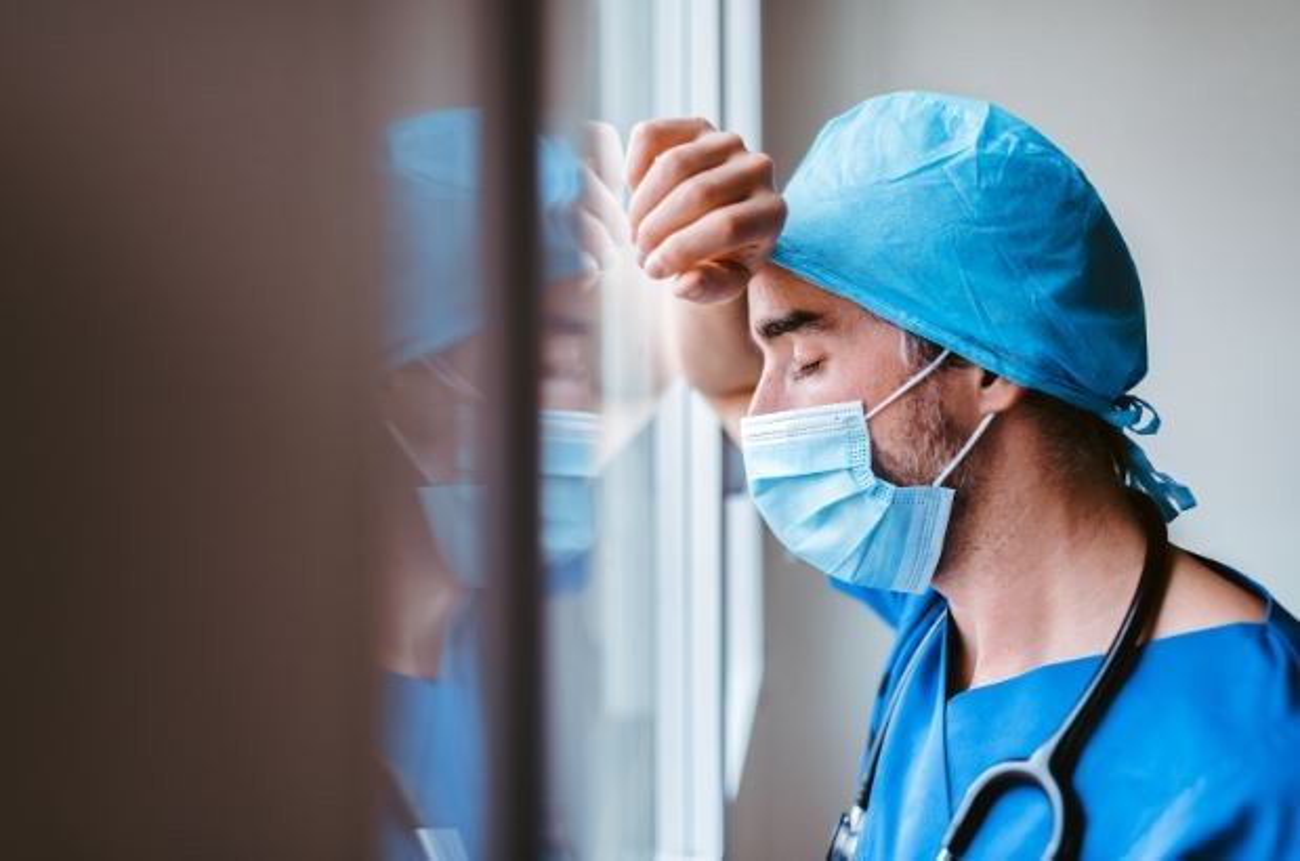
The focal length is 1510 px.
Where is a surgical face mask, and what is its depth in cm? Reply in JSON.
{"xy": [847, 494], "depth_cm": 86.7}
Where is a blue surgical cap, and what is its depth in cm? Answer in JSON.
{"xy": [979, 253], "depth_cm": 82.0}
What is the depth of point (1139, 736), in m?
0.765
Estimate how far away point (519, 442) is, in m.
0.483
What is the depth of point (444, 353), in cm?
46.9
